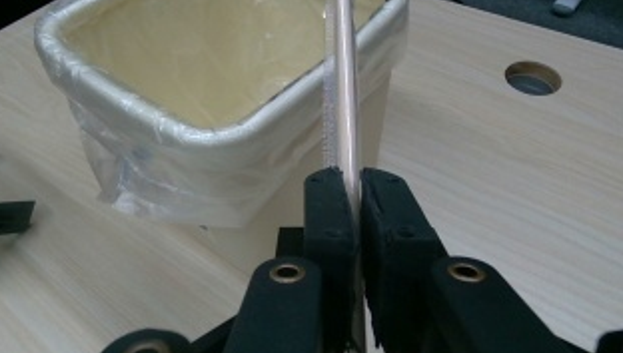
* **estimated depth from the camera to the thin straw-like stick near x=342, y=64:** 12.5 cm
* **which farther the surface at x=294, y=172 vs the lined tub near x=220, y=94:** the lined tub near x=220, y=94
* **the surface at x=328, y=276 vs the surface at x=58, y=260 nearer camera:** the surface at x=328, y=276
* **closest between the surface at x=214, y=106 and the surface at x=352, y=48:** the surface at x=352, y=48
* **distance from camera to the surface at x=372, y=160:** 32.2 cm
